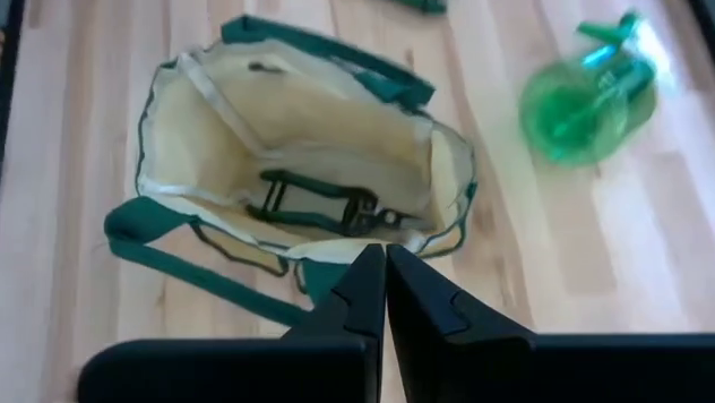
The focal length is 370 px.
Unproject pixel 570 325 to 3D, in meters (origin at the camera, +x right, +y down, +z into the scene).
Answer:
(0.174, 0.101, 0.300)

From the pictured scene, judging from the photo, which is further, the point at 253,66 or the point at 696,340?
the point at 253,66

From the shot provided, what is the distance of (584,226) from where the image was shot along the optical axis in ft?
1.044

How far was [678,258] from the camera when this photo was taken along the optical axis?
304mm

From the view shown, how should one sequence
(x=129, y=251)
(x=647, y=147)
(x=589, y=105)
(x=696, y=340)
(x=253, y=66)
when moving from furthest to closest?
(x=647, y=147) → (x=589, y=105) → (x=253, y=66) → (x=129, y=251) → (x=696, y=340)

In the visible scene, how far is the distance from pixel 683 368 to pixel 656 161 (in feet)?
1.233

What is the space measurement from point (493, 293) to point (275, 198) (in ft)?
0.697

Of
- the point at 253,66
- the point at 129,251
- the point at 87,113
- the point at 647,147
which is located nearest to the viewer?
the point at 129,251

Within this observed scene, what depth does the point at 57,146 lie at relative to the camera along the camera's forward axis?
0.389 m

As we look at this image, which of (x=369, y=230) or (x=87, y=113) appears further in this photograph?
(x=87, y=113)

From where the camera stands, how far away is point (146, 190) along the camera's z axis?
20.6cm

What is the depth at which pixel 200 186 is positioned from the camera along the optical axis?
0.275 meters

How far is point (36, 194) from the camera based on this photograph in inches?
14.83

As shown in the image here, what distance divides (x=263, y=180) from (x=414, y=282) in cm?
29.6

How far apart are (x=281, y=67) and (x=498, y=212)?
0.219m

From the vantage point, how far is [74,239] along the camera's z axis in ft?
1.184

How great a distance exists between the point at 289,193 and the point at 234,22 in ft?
0.535

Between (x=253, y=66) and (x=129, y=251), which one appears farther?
(x=253, y=66)

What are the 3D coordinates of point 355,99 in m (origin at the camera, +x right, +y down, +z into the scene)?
(-0.001, -0.063, 0.228)

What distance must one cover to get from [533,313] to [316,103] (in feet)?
0.801

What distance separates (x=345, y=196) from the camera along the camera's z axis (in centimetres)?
34.3

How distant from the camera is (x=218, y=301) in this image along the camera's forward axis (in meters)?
0.332

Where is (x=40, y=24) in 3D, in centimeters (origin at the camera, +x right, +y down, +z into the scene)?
(-38.0, -21.2, 43.4)
